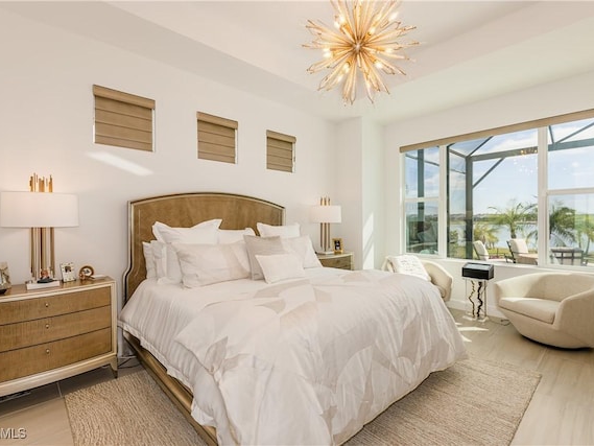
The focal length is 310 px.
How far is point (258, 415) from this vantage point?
1.32 metres

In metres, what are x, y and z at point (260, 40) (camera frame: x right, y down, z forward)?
(-0.39, -1.92, 3.24)

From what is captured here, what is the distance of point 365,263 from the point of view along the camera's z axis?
483 centimetres

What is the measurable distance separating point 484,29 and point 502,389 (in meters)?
3.21

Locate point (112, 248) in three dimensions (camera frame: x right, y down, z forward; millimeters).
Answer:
(-1711, 231, 2810)

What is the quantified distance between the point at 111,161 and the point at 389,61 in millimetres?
3325

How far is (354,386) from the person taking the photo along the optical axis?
1686mm

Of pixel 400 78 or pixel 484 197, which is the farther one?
pixel 484 197

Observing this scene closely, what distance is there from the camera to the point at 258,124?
13.2 feet

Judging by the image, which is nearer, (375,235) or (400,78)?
(400,78)

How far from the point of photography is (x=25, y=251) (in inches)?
93.7

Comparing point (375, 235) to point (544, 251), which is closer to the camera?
point (544, 251)

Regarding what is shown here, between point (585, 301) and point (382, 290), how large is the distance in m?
2.15

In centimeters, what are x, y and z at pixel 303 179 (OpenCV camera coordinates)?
(9, -66, 465)

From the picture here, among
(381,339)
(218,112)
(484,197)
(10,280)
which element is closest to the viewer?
(381,339)

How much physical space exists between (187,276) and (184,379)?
0.85 metres

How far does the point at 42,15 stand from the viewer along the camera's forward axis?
2.37 metres

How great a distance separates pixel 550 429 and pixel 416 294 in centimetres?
106

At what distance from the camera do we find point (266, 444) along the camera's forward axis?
4.21 feet

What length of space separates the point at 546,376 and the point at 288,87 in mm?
3733

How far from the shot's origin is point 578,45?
291cm

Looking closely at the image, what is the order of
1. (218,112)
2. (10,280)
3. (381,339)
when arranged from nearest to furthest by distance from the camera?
1. (381,339)
2. (10,280)
3. (218,112)

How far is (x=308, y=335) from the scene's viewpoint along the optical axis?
1548mm
